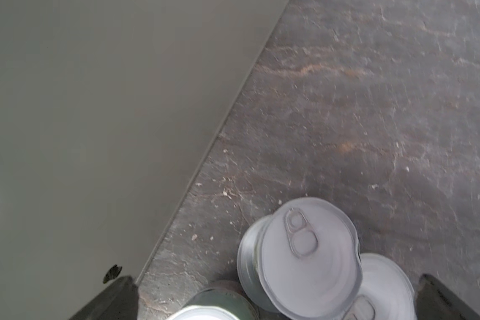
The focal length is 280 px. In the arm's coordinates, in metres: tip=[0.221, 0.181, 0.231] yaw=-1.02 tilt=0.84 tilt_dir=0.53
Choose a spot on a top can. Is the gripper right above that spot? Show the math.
Top can: pixel (309, 267)
Spot straight below the gripper: (270, 275)
Error right in the picture ≈ 0.026 m
Error up in the picture ≈ 0.004 m
Picture right, in the arm's axes = (cos(yaw), sin(yaw)) = (cos(-1.02), sin(-1.02)) = (0.523, -0.852)
Picture up, in the arm's axes = (-sin(yaw), cos(yaw)) = (0.852, 0.523)
Move = error right · picture right + error up · picture up = 0.026 · (0.523, -0.852) + 0.004 · (0.852, 0.523) = (0.017, -0.020) m
Target = tip + move = (0.221, 0.181) + (0.017, -0.020) = (0.238, 0.161) m
Length of the move = √(0.017² + (-0.020)²) = 0.026 m
Lined up (within 0.02 m)? 0.026 ≥ 0.02, so no
